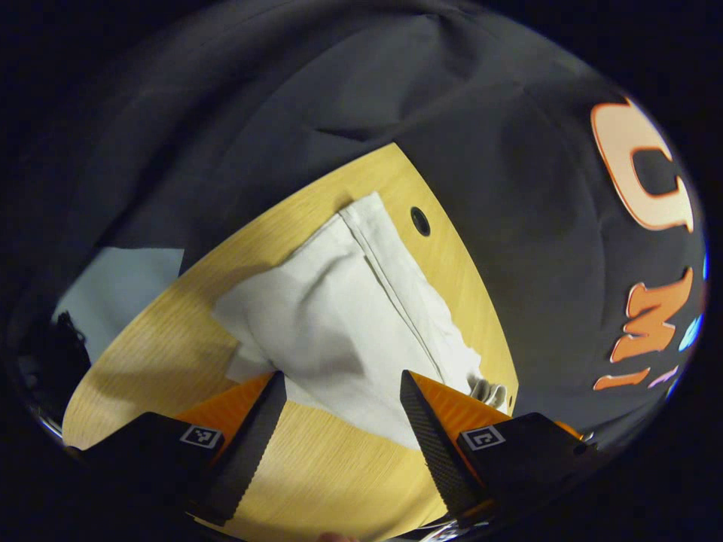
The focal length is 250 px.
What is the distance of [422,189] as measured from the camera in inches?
17.41

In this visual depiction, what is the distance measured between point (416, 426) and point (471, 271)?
482 millimetres

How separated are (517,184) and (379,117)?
28.3 cm

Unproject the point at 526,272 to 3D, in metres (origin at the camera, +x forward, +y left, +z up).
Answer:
(0.461, -0.379, -0.003)

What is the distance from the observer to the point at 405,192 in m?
0.39

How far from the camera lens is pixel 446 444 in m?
0.06

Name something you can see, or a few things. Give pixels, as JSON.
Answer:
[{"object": "wooden bench", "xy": [163, 353]}, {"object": "dark cloth wall", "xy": [328, 90]}]

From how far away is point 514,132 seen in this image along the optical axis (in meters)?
0.29

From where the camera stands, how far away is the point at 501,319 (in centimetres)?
59.3

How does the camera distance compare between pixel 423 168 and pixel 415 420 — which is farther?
pixel 423 168

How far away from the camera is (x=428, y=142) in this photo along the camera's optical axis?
1.277 feet

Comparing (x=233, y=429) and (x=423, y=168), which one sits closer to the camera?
(x=233, y=429)

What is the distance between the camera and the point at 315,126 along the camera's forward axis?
34.4cm

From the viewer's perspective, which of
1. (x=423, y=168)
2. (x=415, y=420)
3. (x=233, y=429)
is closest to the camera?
(x=233, y=429)

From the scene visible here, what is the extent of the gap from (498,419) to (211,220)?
56.7 cm

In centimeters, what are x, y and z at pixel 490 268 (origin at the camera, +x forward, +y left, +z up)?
(51.3, -30.6, 0.8)

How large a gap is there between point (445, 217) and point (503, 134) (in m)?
0.24

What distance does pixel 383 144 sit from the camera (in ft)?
1.38
